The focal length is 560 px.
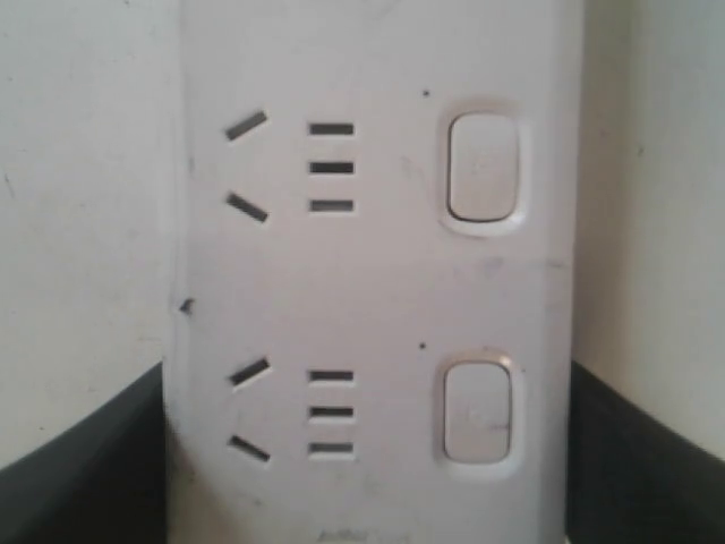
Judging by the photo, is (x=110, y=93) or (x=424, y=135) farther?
(x=110, y=93)

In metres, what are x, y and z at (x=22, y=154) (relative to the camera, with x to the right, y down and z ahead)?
(-0.079, -0.021, 0.131)

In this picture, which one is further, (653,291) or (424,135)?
(653,291)

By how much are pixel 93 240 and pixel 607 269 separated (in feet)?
0.37

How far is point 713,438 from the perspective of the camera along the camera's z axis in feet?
0.37

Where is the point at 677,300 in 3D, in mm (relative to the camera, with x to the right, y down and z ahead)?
(63, 11, 112)

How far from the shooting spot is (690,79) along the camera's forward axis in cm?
10.8

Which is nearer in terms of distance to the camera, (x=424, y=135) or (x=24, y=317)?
(x=424, y=135)

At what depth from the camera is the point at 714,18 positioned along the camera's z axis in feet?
0.34

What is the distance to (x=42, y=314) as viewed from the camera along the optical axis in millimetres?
136

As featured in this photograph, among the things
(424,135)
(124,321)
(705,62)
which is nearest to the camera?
(424,135)

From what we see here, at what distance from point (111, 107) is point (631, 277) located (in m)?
0.12

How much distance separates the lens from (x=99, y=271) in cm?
13.2

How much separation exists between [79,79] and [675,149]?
0.417 feet

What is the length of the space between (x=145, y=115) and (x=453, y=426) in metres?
0.10

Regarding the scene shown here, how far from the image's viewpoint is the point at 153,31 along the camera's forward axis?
12.4cm

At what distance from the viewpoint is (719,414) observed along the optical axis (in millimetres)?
111

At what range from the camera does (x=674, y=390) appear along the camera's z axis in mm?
113

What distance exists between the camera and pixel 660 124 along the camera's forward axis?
4.31 inches

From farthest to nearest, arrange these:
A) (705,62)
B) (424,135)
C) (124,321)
(124,321), (705,62), (424,135)

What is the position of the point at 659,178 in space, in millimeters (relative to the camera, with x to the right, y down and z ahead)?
(59, -13, 110)

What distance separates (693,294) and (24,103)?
150mm
